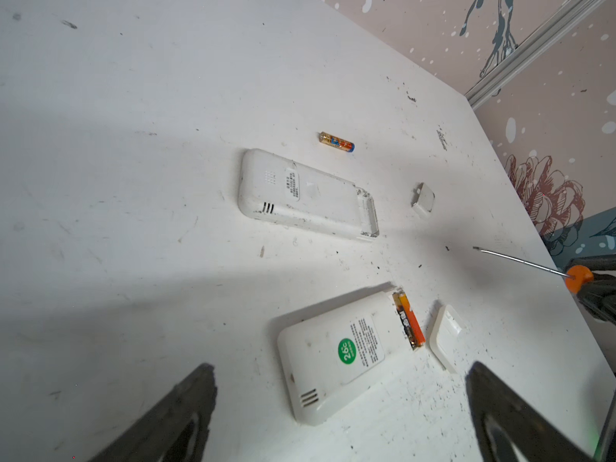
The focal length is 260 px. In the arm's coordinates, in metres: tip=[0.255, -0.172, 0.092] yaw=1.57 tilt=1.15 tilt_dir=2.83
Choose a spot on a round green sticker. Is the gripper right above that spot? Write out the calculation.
Round green sticker: at (347, 350)
Spot straight below the gripper: (256, 389)
Gap right in the picture ≈ 0.052 m
Gap up in the picture ≈ 0.022 m
Picture right, in the arm's axes = (cos(yaw), sin(yaw)) = (cos(1.57), sin(1.57)) = (0.001, 1.000)
Picture up, in the arm's axes = (-sin(yaw), cos(yaw)) = (-1.000, 0.001)
Move = gap right × picture right + gap up × picture up = 0.052 × (0.001, 1.000) + 0.022 × (-1.000, 0.001) = (-0.022, 0.052) m
Target = tip + move = (0.255, -0.172) + (-0.022, 0.052) = (0.233, -0.120) m
Distance to move = √((-0.022)² + 0.052²) = 0.056 m
Lined up (within 0.02 m)? 0.056 ≥ 0.02, so no
